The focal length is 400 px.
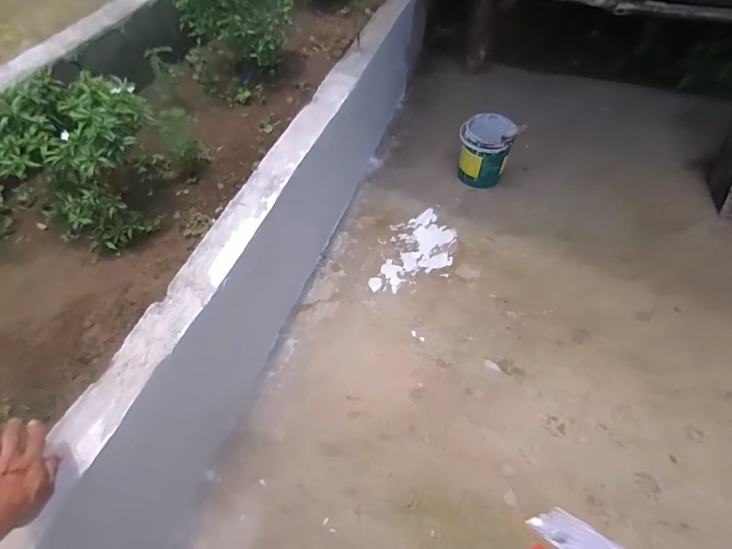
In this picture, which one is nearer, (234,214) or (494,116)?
(234,214)

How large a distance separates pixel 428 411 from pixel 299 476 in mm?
353

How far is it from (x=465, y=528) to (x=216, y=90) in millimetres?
1371

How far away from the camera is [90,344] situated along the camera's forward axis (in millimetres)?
791

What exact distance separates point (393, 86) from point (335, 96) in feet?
2.116

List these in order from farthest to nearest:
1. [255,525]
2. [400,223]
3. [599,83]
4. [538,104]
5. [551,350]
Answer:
1. [599,83]
2. [538,104]
3. [400,223]
4. [551,350]
5. [255,525]

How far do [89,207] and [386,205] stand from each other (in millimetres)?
915

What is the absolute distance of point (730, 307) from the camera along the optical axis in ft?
3.980

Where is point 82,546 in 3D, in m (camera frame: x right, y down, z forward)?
(-0.443, 0.426, 0.631)

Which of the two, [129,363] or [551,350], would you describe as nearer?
[129,363]

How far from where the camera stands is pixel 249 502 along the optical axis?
3.056 feet

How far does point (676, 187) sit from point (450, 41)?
4.072ft

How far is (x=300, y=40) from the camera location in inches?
55.79

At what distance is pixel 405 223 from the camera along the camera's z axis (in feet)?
4.663

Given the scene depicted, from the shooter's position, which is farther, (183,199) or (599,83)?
(599,83)

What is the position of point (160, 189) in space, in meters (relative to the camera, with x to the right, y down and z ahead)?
(-0.522, -0.216, 1.027)

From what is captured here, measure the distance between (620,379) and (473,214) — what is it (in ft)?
2.248

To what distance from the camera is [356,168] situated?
147.9 cm

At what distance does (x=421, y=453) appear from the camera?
3.209ft

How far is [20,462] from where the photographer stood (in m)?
0.500

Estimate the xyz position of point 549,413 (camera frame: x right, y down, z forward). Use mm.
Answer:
(475, 359, 1042)

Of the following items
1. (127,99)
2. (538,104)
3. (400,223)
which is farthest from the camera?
(538,104)

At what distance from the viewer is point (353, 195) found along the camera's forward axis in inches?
57.98
